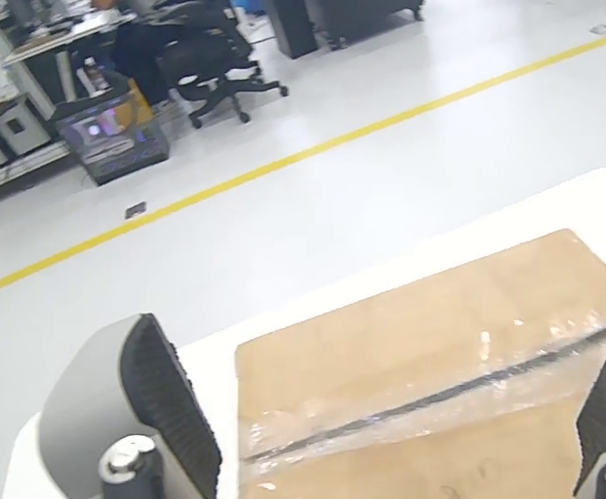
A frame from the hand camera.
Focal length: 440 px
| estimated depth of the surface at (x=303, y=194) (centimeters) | 209 |
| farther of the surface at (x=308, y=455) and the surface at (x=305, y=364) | surface at (x=305, y=364) |
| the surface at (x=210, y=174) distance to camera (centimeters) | 253 |
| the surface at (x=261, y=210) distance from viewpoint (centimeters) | 210 |
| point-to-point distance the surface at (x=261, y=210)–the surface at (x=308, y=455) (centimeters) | 186 |
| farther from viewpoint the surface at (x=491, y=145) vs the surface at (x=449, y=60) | surface at (x=449, y=60) |
